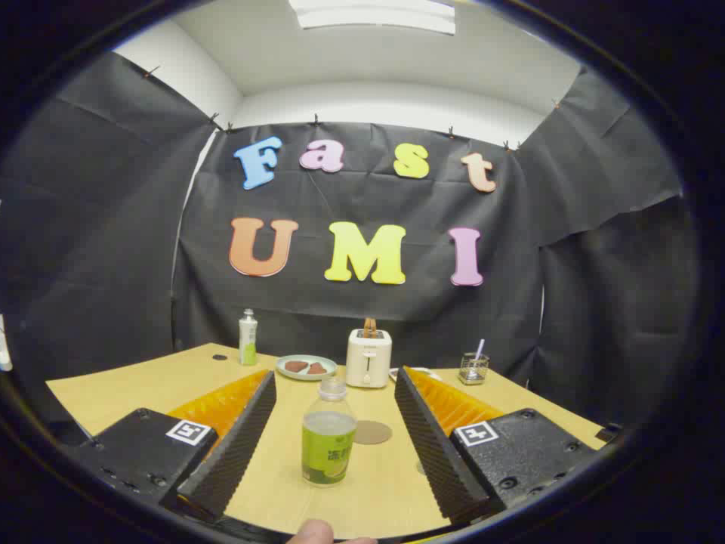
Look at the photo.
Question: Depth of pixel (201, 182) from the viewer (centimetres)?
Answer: 96.4 cm.

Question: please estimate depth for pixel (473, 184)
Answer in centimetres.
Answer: 110.6 cm.

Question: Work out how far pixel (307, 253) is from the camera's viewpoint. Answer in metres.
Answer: 0.999 m.

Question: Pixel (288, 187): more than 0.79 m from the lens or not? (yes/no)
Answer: Yes.

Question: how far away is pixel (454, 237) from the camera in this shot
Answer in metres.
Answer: 1.053 m.

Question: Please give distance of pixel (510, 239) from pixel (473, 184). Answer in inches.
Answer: 14.8 in.

